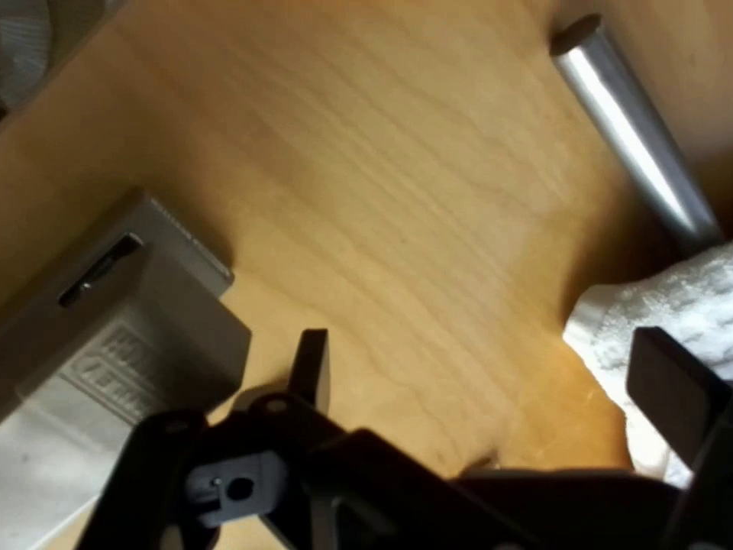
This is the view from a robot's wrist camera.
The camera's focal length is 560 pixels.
Which one is more in the foreground, the spot at pixel (421, 418) or the stapler at (83, 398)?
The stapler at (83, 398) is closest.

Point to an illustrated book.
I can't answer that: there isn't an illustrated book in the photo.

In this picture, how far from the camera is the spot at pixel (541, 273)? In centimeters, please. Round it.
It's roughly 24 cm from the lens.

What is the distance between the camera and the spot at pixel (642, 195)? In centimeters, please. Round it.
24 cm, roughly.

